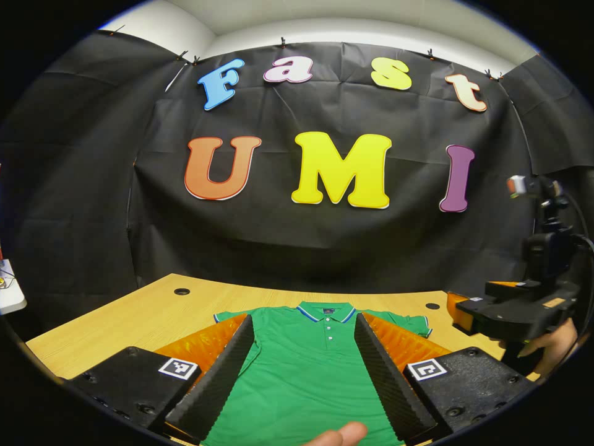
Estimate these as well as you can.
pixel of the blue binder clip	Not found
depth to the spot at pixel column 180, row 201	67.1 cm
measured depth of the spot at pixel column 266, row 99	64.1 cm
estimated 3D distance, the spot at pixel column 148, row 253 to the green polo shirt seen at column 311, row 364	82.0 cm
